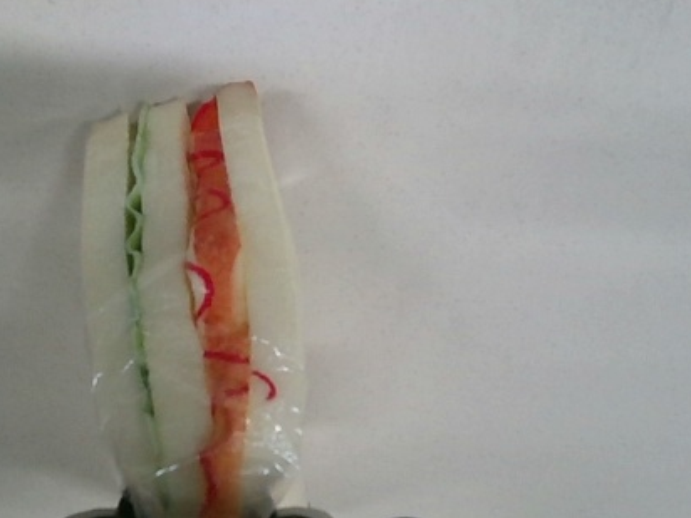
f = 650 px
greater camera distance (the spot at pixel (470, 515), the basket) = not in view
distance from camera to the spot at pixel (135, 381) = 13.1 cm
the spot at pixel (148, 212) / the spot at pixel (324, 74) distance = 8.0 cm
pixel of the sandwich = (188, 331)
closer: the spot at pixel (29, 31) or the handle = handle not found
